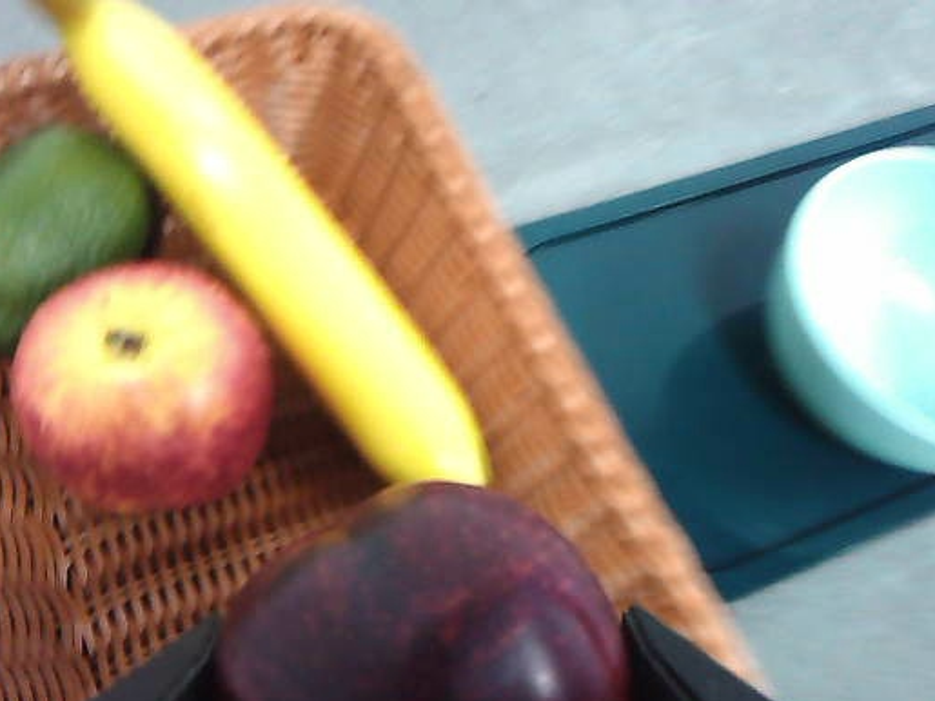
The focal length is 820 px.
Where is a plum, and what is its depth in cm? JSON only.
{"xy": [427, 680], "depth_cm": 9.2}
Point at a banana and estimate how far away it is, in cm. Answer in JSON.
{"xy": [280, 271], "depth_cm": 25.8}
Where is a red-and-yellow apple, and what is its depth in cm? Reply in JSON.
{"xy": [146, 384], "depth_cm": 21.4}
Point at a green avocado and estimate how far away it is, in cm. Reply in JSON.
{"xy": [33, 229], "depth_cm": 24.5}
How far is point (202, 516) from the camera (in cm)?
27.0
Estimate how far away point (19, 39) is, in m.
0.357
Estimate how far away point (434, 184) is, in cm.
27.4
